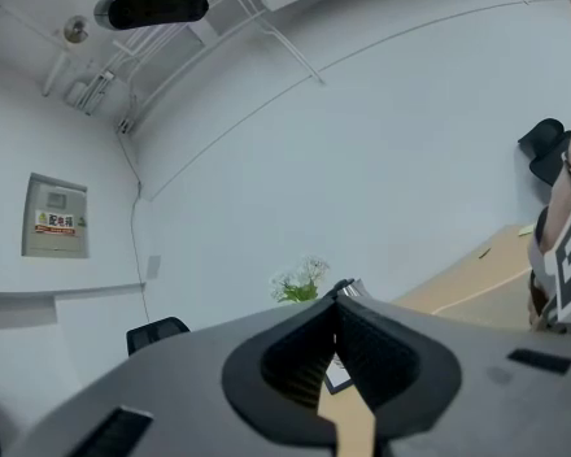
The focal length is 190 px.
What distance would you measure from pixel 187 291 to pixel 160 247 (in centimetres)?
43.4

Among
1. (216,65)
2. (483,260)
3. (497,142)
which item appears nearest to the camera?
(483,260)

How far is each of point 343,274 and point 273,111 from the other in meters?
1.06

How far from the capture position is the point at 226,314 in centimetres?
118.3

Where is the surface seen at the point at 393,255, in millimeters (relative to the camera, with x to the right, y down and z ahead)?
(489, 135, 811)

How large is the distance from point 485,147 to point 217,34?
7.420 ft

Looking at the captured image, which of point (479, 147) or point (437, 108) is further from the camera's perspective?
point (437, 108)

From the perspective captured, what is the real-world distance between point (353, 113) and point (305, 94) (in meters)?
0.35

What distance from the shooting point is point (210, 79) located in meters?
1.41

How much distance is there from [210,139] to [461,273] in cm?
164.8

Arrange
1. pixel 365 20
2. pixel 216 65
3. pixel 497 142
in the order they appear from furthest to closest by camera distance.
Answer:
pixel 216 65 → pixel 365 20 → pixel 497 142

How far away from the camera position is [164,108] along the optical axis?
166.1 centimetres

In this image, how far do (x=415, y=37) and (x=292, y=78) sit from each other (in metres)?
0.91

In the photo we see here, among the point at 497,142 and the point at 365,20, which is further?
the point at 365,20

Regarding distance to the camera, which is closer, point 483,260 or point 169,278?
point 483,260

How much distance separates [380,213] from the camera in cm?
84.3

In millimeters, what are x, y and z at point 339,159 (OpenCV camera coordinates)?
(272, -359, 939)

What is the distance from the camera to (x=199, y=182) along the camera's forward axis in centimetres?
134.0

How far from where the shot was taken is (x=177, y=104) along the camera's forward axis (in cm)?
157.0

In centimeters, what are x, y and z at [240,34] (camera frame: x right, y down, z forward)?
(-49.9, -168.8, 127.8)

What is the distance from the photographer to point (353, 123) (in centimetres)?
91.1

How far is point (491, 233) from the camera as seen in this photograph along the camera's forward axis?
1.987 feet

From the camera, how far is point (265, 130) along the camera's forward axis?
1.14 m
